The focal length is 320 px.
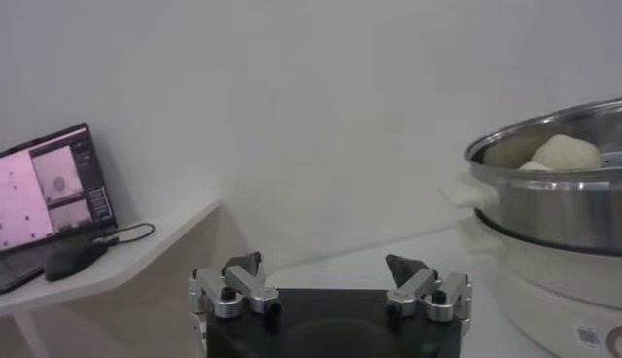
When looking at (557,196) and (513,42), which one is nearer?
(557,196)

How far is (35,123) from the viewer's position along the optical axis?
0.779 metres

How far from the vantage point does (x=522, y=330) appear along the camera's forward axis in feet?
1.269

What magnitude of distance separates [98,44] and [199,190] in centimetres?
39.8

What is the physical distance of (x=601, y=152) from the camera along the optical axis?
42.8 cm

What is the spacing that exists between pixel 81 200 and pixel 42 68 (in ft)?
1.067

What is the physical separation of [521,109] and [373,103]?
0.947 feet

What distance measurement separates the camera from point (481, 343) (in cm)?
39.6

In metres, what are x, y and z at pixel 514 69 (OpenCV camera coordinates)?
(0.391, -0.214, 0.612)

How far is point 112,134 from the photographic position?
29.89 inches

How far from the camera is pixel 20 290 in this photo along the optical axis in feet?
1.635

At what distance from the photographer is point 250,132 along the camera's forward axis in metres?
0.716

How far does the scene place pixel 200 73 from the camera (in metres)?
0.702

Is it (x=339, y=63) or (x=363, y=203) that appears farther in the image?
(x=363, y=203)

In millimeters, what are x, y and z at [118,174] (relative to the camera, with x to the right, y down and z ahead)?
(-477, -14, 779)

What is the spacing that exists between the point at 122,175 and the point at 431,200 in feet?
2.390

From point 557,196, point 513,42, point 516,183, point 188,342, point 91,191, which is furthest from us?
point 188,342
